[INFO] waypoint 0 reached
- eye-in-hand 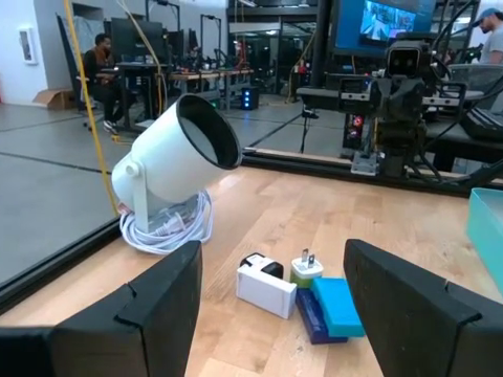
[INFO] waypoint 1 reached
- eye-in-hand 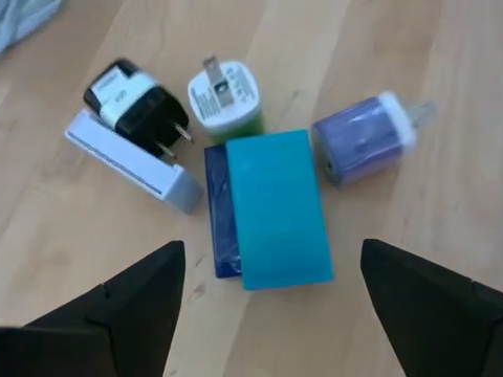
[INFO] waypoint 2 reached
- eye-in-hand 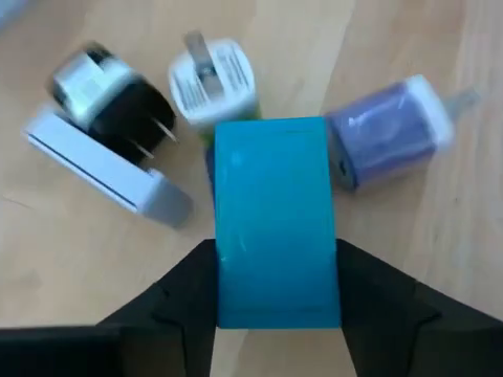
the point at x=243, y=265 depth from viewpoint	0.10 m.
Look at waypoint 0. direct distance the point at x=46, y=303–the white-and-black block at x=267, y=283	0.23 m.
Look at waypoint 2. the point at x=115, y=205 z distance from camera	0.15 m.
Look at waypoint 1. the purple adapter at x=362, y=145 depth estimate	0.14 m.
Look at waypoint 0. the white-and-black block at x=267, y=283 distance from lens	0.34 m.
